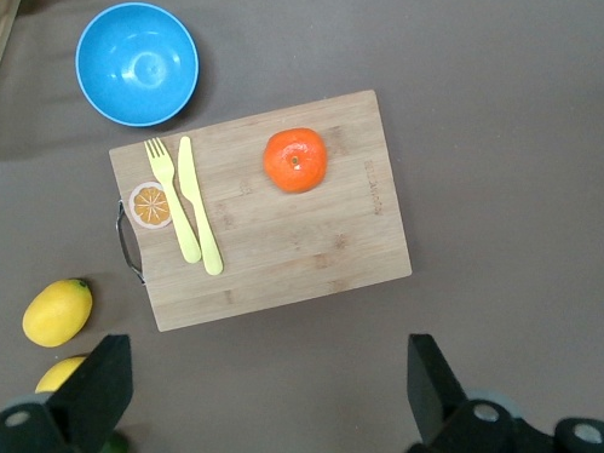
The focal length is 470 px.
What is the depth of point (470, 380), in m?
0.616
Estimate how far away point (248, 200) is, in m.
0.576
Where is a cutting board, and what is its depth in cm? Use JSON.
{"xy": [327, 240], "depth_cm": 58.3}
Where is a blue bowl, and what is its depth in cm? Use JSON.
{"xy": [136, 53], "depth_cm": 55.2}
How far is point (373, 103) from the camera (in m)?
0.568
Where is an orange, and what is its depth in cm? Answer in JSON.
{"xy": [294, 153], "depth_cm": 52.0}
